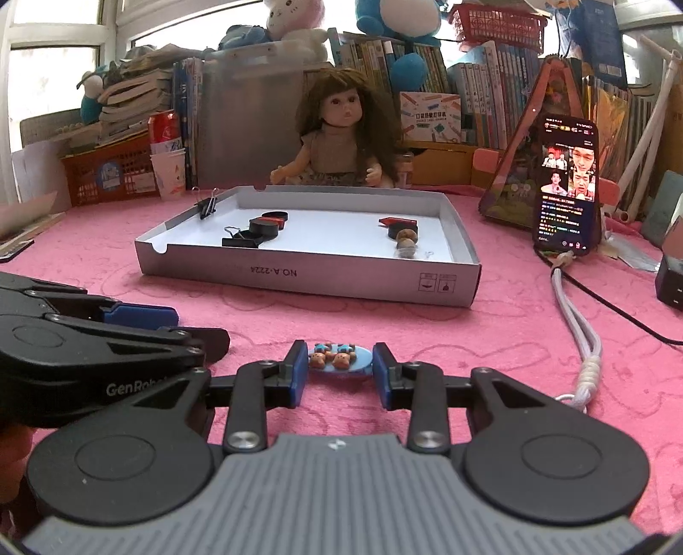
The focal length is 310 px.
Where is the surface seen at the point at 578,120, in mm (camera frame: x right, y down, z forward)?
(292, -184, 270)

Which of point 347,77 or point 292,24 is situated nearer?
point 347,77

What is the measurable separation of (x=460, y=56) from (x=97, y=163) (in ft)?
2.994

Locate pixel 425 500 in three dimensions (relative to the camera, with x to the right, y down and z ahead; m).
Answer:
(0.014, 0.037, 0.040)

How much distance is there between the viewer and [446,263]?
0.211 m

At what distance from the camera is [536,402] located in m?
0.065

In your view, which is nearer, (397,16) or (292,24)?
(397,16)

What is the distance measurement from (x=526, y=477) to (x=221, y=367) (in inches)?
6.64

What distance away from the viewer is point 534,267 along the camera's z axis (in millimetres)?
282

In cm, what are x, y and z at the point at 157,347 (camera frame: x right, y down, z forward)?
(-6.3, 2.7, 9.7)

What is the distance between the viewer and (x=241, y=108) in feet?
1.858

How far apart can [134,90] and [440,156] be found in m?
0.666

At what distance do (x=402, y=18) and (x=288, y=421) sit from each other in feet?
2.303

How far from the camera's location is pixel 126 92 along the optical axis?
0.513 metres

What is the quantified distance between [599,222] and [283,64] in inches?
23.87

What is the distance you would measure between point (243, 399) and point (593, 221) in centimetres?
39.2

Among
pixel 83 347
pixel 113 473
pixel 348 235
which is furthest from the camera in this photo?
pixel 348 235

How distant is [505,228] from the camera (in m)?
0.388

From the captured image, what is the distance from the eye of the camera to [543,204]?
0.313m

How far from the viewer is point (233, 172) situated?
0.604m

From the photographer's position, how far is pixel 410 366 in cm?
10.5

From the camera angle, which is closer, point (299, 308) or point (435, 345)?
point (435, 345)

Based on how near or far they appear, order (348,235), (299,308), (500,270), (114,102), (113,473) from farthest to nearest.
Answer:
(114,102) → (348,235) → (500,270) → (299,308) → (113,473)
